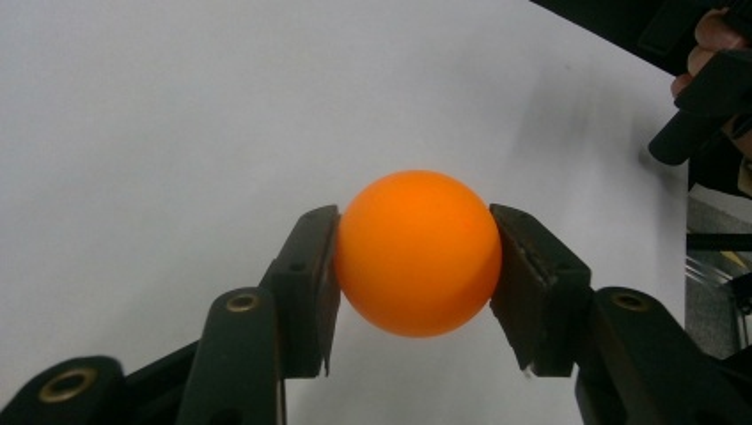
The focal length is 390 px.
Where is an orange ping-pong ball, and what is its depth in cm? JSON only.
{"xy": [419, 243], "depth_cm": 6.9}
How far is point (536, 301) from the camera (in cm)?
7.0
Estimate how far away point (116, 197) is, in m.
0.16
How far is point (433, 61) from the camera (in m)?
0.28
